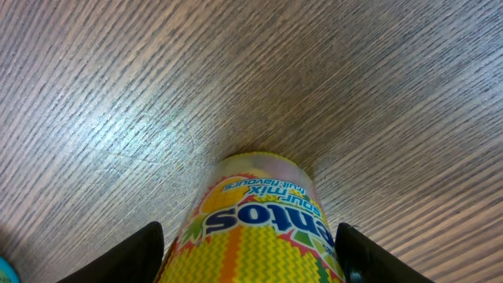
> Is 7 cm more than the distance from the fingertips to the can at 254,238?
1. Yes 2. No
1
